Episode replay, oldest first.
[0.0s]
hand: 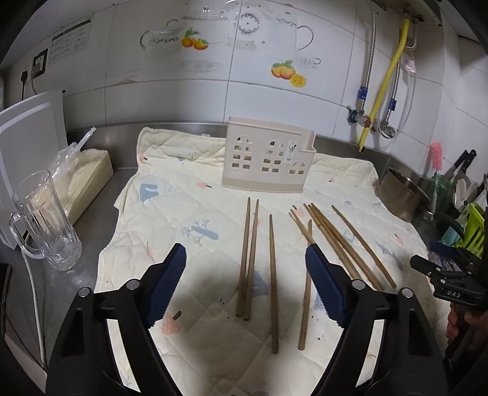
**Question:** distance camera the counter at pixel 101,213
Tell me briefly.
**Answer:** Approximately 11.2 inches.

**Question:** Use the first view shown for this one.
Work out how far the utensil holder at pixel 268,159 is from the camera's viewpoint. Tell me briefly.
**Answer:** 14.6 inches.

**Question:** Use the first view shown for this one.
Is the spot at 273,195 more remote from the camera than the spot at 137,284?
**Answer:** yes

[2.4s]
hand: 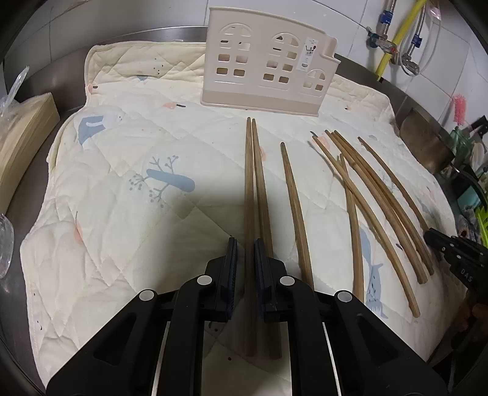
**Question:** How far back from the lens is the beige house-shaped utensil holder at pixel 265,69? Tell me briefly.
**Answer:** Approximately 7.9 inches.

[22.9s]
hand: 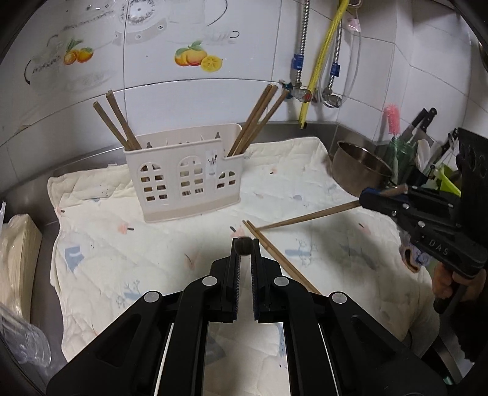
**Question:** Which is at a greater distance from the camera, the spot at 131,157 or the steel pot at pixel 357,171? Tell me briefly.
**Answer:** The steel pot at pixel 357,171, I'd say.

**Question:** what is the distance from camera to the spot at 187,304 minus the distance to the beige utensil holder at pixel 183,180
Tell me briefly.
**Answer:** Just about -8.5 inches.

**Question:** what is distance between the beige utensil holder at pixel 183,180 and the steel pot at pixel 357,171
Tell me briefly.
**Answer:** 15.0 inches or so.

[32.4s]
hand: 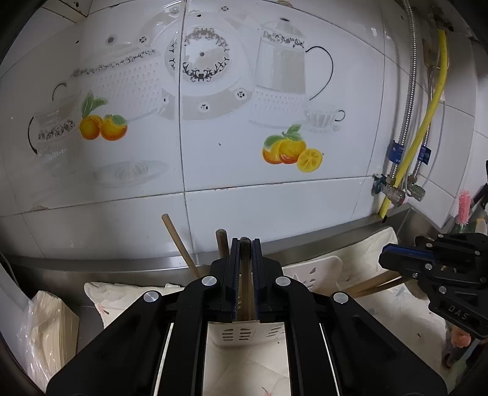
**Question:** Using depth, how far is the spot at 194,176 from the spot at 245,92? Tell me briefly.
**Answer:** 4.5 inches

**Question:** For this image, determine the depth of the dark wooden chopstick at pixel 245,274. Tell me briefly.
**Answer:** About 4.8 inches from the camera.

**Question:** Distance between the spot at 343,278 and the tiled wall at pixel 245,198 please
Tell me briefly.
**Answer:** Around 12.0 inches.

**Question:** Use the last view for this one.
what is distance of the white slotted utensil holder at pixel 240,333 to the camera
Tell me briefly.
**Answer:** I'd say 7.5 inches.

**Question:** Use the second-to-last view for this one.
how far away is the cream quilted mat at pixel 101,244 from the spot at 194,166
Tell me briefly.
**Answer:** Approximately 8.5 inches.

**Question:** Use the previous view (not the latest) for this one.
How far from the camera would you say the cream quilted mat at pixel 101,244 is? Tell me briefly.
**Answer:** The depth is 9.6 inches.

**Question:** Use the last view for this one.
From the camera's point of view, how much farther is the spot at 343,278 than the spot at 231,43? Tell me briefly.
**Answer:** I'd say 8.1 inches.

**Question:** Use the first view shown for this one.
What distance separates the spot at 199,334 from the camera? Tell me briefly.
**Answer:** 6.2 inches, roughly.

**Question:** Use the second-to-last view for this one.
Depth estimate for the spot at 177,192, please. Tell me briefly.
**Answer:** I'd say 11.4 inches.

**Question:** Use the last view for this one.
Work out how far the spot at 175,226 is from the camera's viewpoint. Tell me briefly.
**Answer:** Approximately 9.7 inches.

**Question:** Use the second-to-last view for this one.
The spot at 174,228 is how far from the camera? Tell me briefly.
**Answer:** About 12.0 inches.

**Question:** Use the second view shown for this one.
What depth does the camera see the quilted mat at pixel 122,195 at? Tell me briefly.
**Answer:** Estimated at 5.1 inches.

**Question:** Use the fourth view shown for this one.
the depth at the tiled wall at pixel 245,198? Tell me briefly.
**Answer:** It's about 10.1 inches away.

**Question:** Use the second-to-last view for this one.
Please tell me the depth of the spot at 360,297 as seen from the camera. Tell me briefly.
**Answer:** Somewhere near 8.7 inches.

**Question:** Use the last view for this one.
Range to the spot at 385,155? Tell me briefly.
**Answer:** The camera is 12.1 inches from the spot at 385,155.

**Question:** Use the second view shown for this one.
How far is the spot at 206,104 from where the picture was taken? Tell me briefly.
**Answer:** That's 9.3 inches.

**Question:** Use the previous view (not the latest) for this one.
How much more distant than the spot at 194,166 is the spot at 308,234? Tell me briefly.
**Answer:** I'd say 2.0 inches.

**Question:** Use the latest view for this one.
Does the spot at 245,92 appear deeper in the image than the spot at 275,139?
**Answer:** no

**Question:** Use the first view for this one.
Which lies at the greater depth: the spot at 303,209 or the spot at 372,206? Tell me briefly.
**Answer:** The spot at 372,206 is farther.

